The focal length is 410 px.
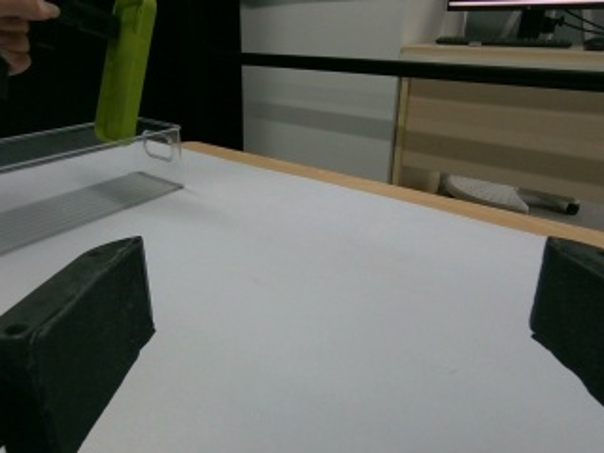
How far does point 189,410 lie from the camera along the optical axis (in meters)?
0.208

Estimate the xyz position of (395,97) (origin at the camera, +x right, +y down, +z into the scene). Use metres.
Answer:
(0.330, -0.457, 1.445)

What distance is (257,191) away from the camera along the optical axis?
1.591 ft

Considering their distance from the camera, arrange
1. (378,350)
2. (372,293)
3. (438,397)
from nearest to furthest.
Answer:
1. (438,397)
2. (378,350)
3. (372,293)

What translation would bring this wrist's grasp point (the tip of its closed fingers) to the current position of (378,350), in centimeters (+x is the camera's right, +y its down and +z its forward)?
(3.7, 6.9, 13.6)

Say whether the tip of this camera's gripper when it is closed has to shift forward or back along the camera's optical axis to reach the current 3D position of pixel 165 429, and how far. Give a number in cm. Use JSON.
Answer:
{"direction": "forward", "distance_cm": 8.6}

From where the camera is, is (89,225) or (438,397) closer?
(438,397)

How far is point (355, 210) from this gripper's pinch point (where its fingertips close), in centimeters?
32.9

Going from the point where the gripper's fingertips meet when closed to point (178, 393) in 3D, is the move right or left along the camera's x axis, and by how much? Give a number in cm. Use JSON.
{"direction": "left", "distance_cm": 7.5}

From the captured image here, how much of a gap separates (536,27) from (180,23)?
1328mm

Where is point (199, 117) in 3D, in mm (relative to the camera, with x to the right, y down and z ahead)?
(-386, -408, 1539)

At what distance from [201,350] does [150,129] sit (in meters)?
0.325

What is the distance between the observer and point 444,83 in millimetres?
1367

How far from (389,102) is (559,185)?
617mm

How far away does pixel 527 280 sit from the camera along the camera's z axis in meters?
0.316

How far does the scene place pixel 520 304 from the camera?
0.289 metres

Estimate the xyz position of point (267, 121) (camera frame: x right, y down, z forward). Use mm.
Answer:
(-154, -463, 1813)

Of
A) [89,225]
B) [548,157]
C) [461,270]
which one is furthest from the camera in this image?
[548,157]

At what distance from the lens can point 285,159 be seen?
5.982 ft

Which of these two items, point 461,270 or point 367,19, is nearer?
point 461,270

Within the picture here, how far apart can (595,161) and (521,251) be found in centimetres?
110.5

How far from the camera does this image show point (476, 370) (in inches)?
9.19

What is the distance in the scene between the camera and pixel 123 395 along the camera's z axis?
0.708ft

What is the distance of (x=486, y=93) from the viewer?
1.306 m

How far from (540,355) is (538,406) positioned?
4.2 centimetres

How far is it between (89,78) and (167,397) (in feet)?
3.547

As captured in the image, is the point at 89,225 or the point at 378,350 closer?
the point at 378,350
